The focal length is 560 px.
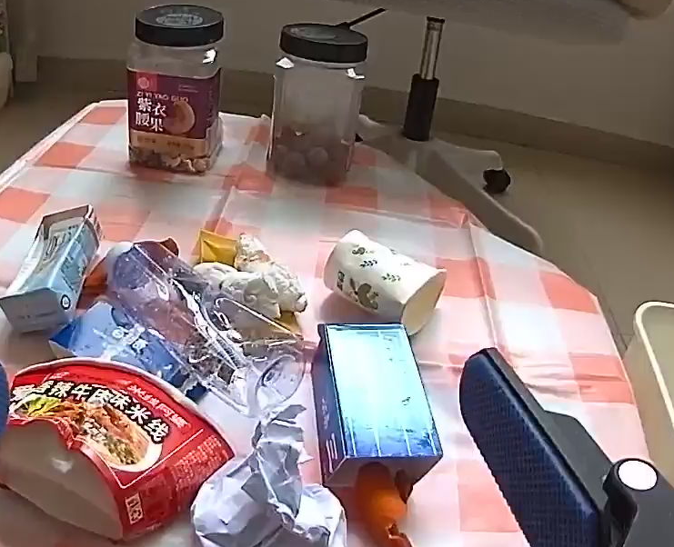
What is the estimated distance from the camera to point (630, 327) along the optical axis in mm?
936

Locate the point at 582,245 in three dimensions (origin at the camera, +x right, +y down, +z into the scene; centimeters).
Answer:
(53.9, -4.6, 114.1)

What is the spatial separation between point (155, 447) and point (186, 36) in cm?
40.3

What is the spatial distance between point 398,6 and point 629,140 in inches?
47.73

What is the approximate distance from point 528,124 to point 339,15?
61.5cm

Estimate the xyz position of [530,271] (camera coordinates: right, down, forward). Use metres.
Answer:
(0.197, 0.002, 0.545)

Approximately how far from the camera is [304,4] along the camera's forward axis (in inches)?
51.94

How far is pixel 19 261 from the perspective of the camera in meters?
0.436

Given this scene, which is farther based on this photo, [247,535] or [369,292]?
[369,292]

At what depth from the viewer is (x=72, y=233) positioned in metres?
0.421

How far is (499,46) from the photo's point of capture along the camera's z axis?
1385mm

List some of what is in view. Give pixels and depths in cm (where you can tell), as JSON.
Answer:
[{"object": "tipped paper cup", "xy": [384, 281], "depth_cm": 41.8}, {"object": "orange scrap", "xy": [384, 503], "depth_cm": 29.8}, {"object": "red noodle bowl", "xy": [111, 440], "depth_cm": 26.0}, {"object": "small carton", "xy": [52, 272], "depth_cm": 36.5}, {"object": "blue box", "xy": [375, 403], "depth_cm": 33.3}, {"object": "crushed clear bottle", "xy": [202, 322]}]

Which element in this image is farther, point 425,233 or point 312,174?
point 312,174

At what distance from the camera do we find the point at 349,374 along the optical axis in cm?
35.1

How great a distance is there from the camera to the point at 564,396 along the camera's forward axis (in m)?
0.413

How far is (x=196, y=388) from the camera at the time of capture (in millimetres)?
363

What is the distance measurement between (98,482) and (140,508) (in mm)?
28

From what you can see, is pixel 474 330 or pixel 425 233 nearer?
pixel 474 330
